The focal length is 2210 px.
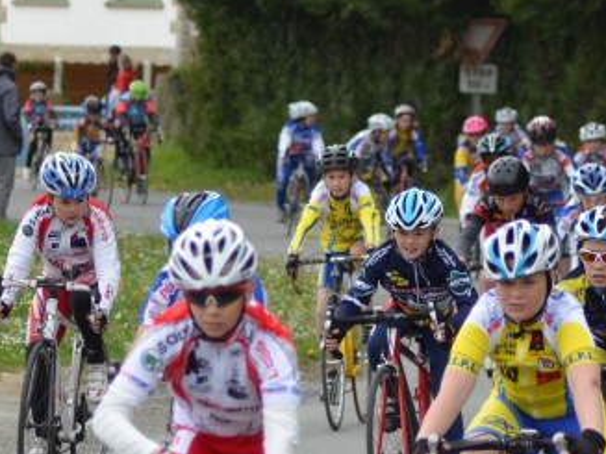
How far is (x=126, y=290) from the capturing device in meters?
20.9

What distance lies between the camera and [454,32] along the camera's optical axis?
40399 mm

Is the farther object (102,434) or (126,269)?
(126,269)

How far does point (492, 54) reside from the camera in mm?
40352

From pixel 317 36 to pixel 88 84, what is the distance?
51.9 ft

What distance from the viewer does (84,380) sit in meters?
12.5

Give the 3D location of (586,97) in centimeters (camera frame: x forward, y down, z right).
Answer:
(3785, -222, 485)

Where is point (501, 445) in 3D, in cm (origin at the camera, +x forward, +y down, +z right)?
(745, 74, 67)

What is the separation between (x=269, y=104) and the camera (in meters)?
44.3

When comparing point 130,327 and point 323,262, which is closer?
point 323,262

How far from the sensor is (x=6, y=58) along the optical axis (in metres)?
28.8

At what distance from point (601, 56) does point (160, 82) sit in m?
14.5

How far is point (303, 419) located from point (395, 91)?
2627 centimetres

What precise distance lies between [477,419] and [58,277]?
4649mm

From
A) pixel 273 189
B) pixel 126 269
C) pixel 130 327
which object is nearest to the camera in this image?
pixel 130 327

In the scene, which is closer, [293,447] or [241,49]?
[293,447]

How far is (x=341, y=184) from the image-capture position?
1617 cm

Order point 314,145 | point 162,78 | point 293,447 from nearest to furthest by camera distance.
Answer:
point 293,447, point 314,145, point 162,78

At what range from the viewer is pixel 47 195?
1263 centimetres

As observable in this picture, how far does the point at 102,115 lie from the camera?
3881cm

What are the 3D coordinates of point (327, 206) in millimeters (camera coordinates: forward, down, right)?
(16246, -150, 177)

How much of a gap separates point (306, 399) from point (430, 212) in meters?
5.04

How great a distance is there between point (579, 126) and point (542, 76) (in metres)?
1.32
